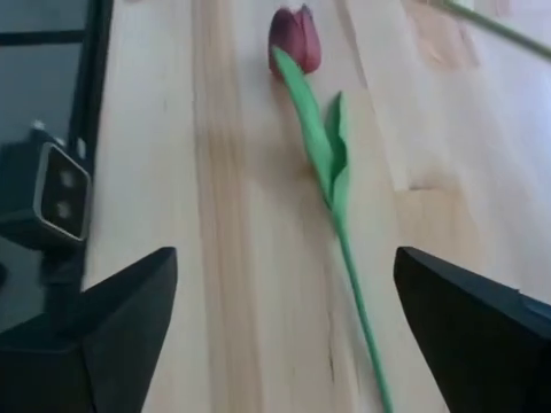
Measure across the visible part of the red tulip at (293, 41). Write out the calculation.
Actual size ≈ 3.3 cm
Edge pixels: (268, 43), (318, 40)
Apparent size = √((318 - 268)² + (43 - 40)²) = 50 px
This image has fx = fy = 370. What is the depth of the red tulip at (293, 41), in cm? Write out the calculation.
Depth = focal length · actual size / apparent size = 370 · 3.3 / 50 = 24.4 cm
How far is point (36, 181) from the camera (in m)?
0.177
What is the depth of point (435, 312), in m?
0.087
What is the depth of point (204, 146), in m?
0.251
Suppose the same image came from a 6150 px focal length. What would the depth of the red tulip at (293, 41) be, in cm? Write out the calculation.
Depth = focal length · actual size / apparent size = 6150 · 3.3 / 50 = 405.9 cm
